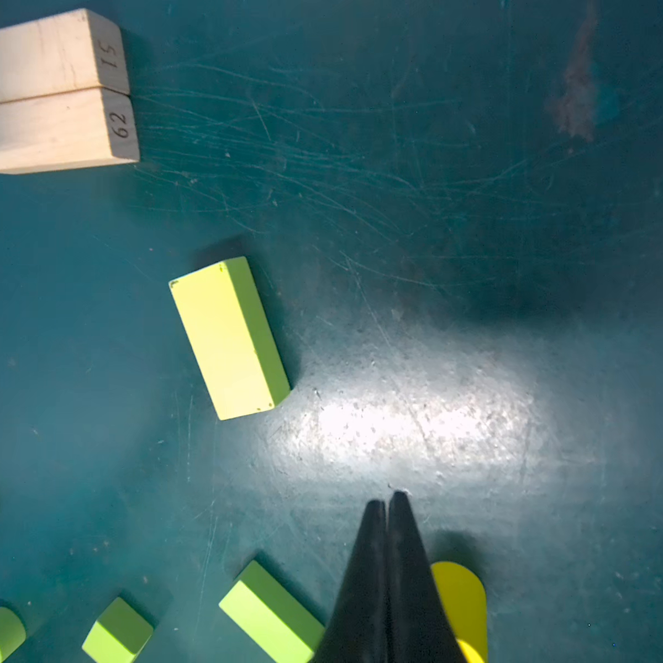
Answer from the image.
<question>Trimming one side off the image so that the lime bar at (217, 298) is cut out, which side goes, the right or left?
a) left
b) right</question>
<answer>a</answer>
<question>If I exchange the positions of the lime bar and the yellow cylinder at (464, 601), which way does the lime bar travel in this photo, left or right?
a) left
b) right</question>
<answer>b</answer>
